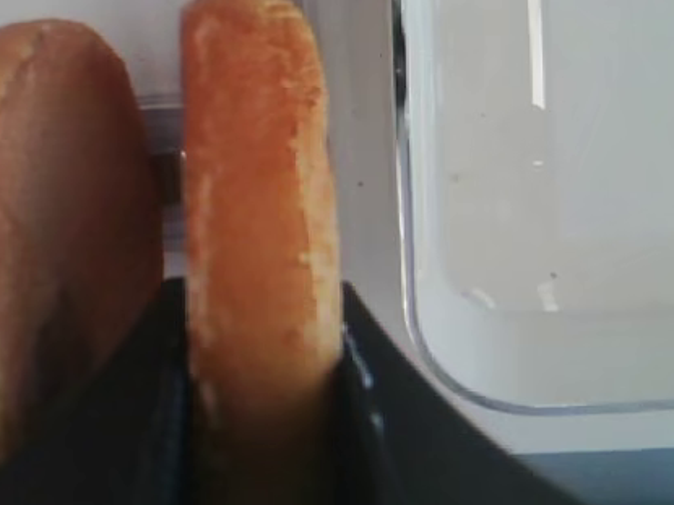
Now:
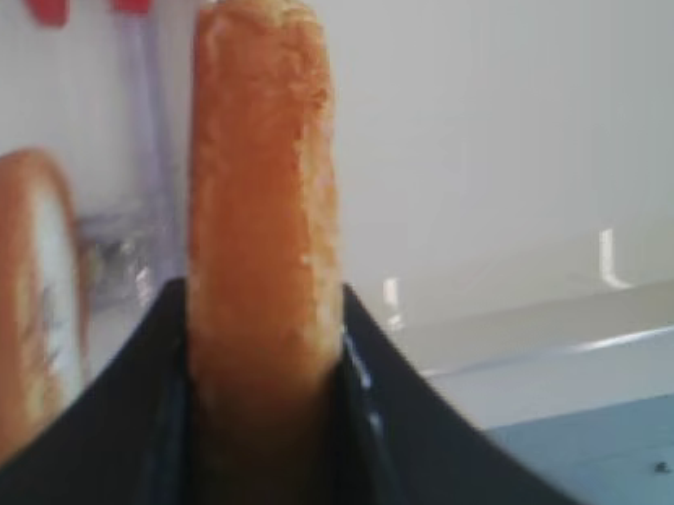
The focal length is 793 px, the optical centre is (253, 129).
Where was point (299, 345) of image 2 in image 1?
moved
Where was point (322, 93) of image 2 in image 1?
moved
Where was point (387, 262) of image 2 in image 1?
[642, 211]
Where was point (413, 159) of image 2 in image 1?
out of view
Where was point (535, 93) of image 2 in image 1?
out of view
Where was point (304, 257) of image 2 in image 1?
moved
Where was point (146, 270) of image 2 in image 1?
hidden
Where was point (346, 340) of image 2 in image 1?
on the gripper
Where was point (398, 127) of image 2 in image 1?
out of view
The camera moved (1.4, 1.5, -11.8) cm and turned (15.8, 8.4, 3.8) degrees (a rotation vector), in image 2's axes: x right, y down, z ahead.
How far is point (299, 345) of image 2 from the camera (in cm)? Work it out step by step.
In image 1: it moved, so can't triangulate
Depth ≈ 8.6 cm
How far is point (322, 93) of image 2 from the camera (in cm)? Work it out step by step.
In image 1: it moved, so can't triangulate
Depth ≈ 9.0 cm
